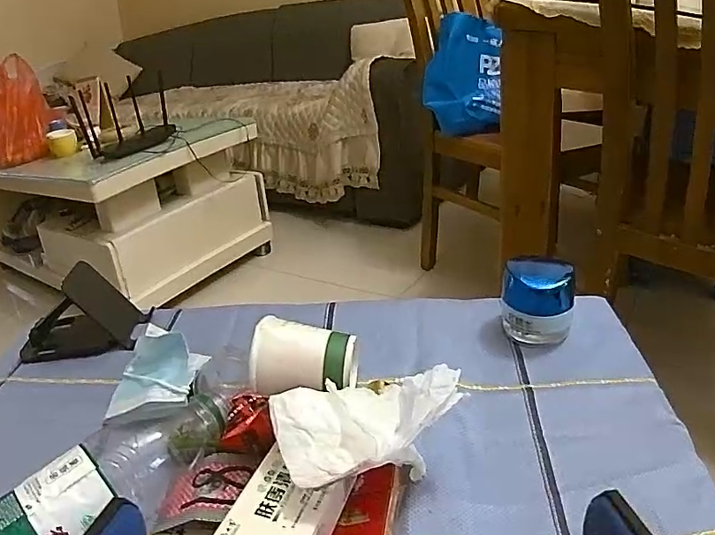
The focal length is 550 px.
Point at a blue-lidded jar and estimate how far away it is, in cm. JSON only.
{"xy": [539, 298], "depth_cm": 44.6}
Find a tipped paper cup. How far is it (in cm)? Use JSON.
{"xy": [300, 351], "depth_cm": 38.7}
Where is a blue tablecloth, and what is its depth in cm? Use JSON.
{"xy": [490, 484], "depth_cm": 34.3}
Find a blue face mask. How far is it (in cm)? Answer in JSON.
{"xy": [159, 373], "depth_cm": 41.9}
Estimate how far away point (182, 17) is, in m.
2.901
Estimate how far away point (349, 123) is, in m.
1.710
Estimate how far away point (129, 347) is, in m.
0.512
